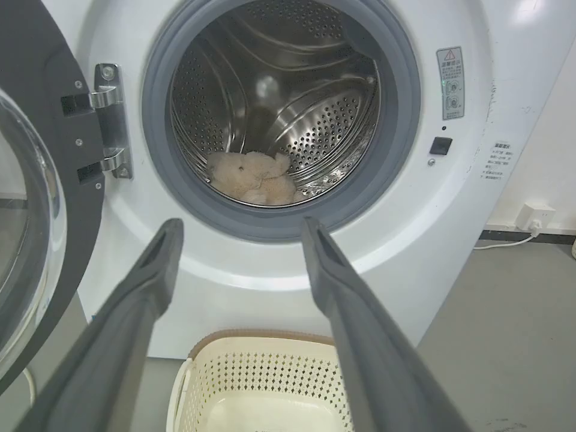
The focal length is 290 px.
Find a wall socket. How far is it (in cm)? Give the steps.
Position in the image: (535, 212)
Edge pixels: (520, 210), (547, 224)
Apparent size = sqrt((547 - 520)^2 + (224 - 210)^2) = 30 px
Real size: about 10.5 cm
Distance from the camera = focal length * real size / apparent size = 290 * 10.5 / 30 = 101.5 cm
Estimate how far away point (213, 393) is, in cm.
51.9
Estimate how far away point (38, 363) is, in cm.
56.6
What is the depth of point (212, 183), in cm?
58.1
